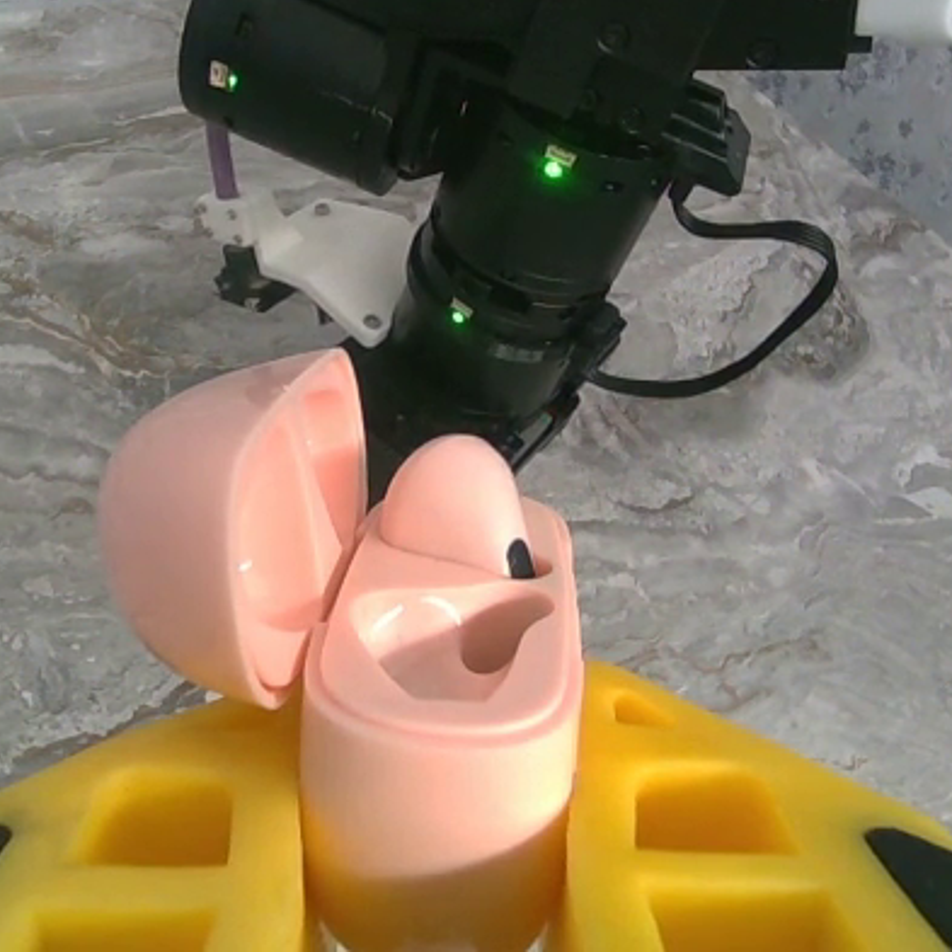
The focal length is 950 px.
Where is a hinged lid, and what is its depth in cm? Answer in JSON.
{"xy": [231, 492], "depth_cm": 6.3}
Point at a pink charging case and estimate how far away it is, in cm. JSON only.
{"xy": [420, 614], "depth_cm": 7.5}
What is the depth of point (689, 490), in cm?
43.7
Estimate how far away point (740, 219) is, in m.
0.60
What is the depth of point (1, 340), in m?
0.39
